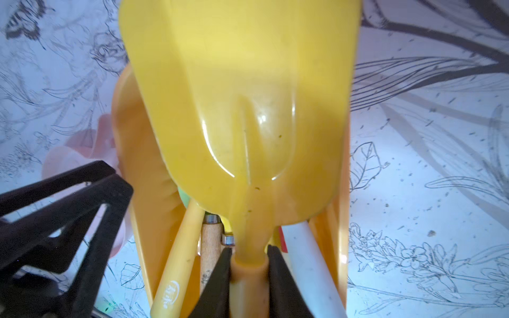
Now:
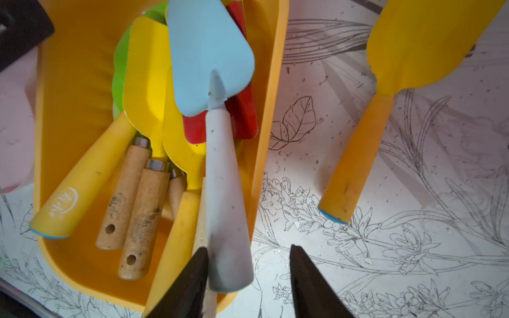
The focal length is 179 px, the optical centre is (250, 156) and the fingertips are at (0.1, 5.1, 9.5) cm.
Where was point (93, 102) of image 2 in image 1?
[165, 194]
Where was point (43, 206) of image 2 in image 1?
[155, 296]
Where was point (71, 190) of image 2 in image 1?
[173, 282]
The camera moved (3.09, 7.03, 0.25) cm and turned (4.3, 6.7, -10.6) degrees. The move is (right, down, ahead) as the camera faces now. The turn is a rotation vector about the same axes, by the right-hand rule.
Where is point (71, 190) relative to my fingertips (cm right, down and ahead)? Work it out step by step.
Match in image 1: (173, 282)
Lens distortion: small
Without the rotation = (173, 282) rotated by (-4.3, -6.7, 10.6) degrees = (115, 292)
Shift in y = 292 - 190 = 102 px
Pixels from centre = 292 - 156 = 136 px
Depth = (focal length * move down - pixels from centre * move ahead) / shift = (179 * 7.03 - 136 * 0.25) / 102 = (1258.37 - 34) / 102 = 1224.37 / 102 = 12.0 cm
Right of the camera = (x - centre x) * depth / focal length = (71 - 250) * 12.0 / 179 = -12.0 cm
Down from the camera = (y - centre y) * depth / focal length = (190 - 156) * 12.0 / 179 = 2.3 cm
Offset = (right, down, depth) - fingertips = (-12.0, 2.3, 12.0) - (0.1, 5.1, 9.5) = (-12.1, -2.8, 2.5) cm
Would the fingertips close on that exact spot? no
